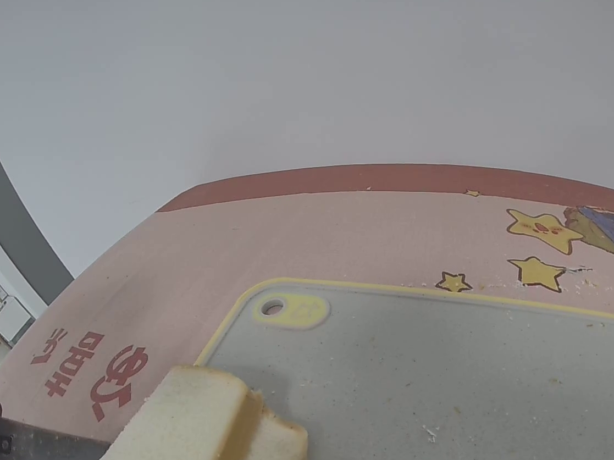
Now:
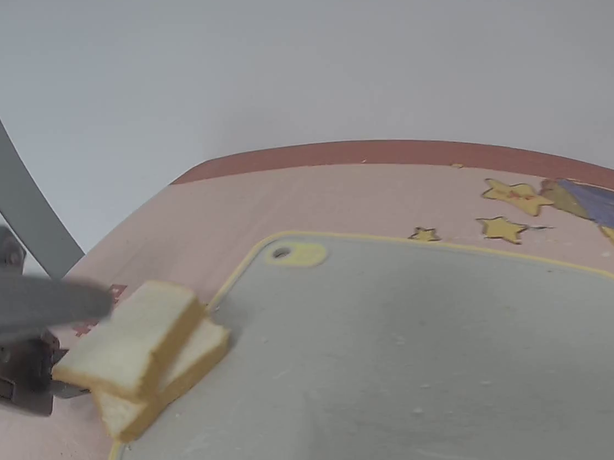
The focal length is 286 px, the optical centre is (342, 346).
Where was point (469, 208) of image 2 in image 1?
[498, 246]
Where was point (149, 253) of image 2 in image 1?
[129, 294]
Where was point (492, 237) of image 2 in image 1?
[530, 283]
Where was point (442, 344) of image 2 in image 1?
[496, 439]
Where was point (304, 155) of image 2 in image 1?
[302, 181]
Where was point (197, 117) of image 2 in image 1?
[186, 138]
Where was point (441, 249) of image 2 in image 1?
[477, 303]
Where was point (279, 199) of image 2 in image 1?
[277, 233]
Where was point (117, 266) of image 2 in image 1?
[96, 308]
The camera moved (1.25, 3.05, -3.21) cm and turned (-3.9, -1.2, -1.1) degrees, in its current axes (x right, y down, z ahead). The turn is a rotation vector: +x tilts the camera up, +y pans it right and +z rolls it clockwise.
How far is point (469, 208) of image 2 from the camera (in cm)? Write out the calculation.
Same point in image 1: (498, 246)
Lens distortion: too large to triangulate
Depth by eye ~ 20.4 cm
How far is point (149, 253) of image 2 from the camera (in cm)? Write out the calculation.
Same point in image 1: (129, 294)
Lens distortion: too large to triangulate
Depth by eye ~ 24.7 cm
